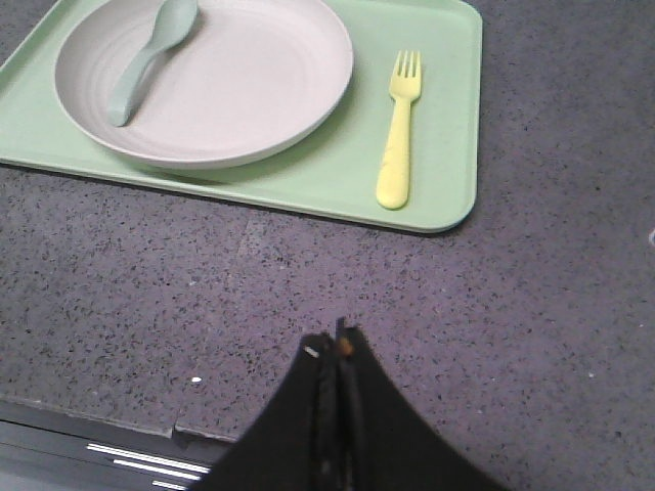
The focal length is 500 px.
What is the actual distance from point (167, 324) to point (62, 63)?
0.730ft

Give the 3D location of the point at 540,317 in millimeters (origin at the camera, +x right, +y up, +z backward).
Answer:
(128, -50, -299)

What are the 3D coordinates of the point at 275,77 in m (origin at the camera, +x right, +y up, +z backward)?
(-0.040, 0.128, -0.415)

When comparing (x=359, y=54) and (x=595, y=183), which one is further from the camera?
(x=359, y=54)

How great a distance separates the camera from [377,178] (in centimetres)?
35.7

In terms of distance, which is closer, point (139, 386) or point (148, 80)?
point (139, 386)

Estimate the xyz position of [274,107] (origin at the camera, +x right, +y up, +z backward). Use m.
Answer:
(-0.039, 0.098, -0.395)

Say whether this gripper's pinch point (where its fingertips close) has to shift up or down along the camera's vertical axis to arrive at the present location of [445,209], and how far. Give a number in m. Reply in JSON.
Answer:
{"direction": "up", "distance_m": 0.048}

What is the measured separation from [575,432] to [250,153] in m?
0.248

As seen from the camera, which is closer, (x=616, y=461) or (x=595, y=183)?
(x=616, y=461)

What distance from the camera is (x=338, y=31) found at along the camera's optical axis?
16.27 inches

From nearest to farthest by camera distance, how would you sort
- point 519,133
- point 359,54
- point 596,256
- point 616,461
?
point 616,461, point 596,256, point 519,133, point 359,54

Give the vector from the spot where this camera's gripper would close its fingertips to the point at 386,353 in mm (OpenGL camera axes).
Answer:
(32, -36, -169)

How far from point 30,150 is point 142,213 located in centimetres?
10.2

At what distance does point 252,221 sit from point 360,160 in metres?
0.092

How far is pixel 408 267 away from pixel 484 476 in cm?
25.6

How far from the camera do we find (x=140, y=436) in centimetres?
26.2

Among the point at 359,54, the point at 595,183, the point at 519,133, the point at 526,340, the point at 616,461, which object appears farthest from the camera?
the point at 359,54

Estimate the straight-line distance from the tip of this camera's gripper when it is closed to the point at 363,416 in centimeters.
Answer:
3.9

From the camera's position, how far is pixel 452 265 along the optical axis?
1.044 ft

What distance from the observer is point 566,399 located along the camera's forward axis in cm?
27.3

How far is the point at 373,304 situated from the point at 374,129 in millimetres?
147

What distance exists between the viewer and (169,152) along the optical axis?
14.23 inches

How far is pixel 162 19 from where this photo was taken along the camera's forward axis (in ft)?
1.428

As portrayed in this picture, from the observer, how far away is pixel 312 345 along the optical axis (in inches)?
4.18

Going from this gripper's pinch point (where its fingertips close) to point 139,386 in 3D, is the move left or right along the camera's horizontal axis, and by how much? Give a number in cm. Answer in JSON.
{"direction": "left", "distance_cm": 10.2}

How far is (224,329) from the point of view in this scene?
0.292 m
